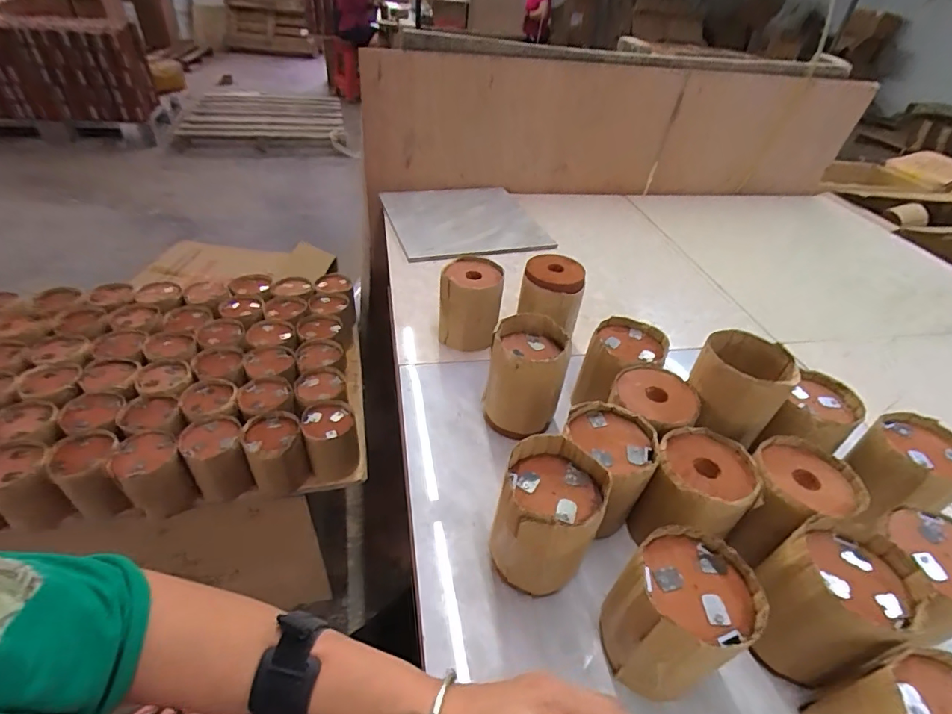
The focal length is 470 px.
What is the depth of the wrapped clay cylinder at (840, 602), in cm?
37.4
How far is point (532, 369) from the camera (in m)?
0.498
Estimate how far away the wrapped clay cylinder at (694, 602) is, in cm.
35.8
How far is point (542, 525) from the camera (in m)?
0.368
